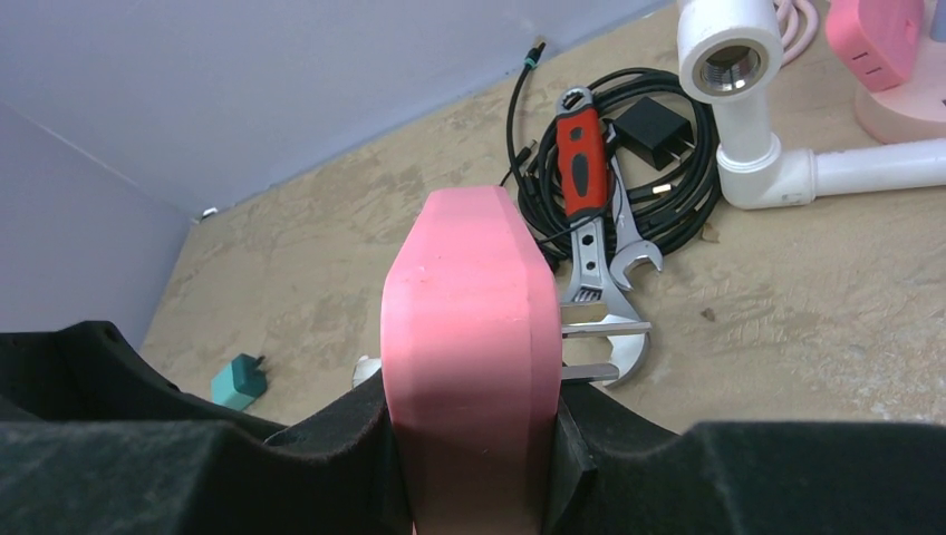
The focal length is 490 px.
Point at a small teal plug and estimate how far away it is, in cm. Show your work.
Position in the image: (238, 382)
Endpoints: (225, 366), (256, 399)
Size in the image = sqrt((256 - 225)^2 + (399 - 366)^2) = 45 px
Physical size: about 4.3 cm
Depth = focal length * physical size / size in the image = 490 * 4.3 / 45 = 46.8 cm
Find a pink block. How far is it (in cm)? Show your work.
Position in the image: (469, 323)
Endpoints: (382, 360), (562, 360)
Size in the image = 562 - 382 = 180 px
Physical size: about 3.0 cm
Depth = focal length * physical size / size in the image = 490 * 3.0 / 180 = 8.2 cm
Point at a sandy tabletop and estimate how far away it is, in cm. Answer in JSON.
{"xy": [803, 313], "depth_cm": 27.0}
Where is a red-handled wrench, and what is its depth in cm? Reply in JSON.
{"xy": [583, 180], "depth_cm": 36.3}
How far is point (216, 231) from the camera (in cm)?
68.9
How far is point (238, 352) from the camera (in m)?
0.517
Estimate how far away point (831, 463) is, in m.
0.033
